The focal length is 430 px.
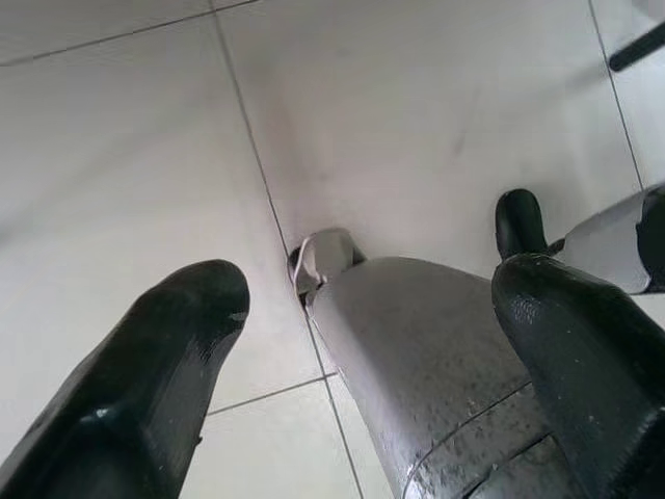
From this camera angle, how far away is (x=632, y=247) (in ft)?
1.204

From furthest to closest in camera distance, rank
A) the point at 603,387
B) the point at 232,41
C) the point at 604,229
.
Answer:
the point at 232,41
the point at 604,229
the point at 603,387

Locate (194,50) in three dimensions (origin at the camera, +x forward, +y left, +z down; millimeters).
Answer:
(591, 200, -290)

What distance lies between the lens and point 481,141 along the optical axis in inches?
24.93

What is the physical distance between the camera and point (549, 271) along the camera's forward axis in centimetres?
8.4

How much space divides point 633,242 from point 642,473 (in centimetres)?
37.5

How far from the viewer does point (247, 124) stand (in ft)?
1.983

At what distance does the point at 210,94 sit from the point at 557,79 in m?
0.522

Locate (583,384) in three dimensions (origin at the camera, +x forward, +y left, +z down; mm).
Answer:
(68, -41, 21)

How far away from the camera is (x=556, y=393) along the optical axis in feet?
0.253

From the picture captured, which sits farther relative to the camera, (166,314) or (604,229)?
(604,229)

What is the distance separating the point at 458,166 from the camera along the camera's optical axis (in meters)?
0.631

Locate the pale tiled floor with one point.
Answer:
(126, 136)

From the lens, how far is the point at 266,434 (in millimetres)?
658

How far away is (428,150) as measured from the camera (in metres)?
0.629

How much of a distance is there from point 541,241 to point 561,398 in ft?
2.043

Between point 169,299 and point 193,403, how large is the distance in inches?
0.74

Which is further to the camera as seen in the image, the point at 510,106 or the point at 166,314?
the point at 510,106
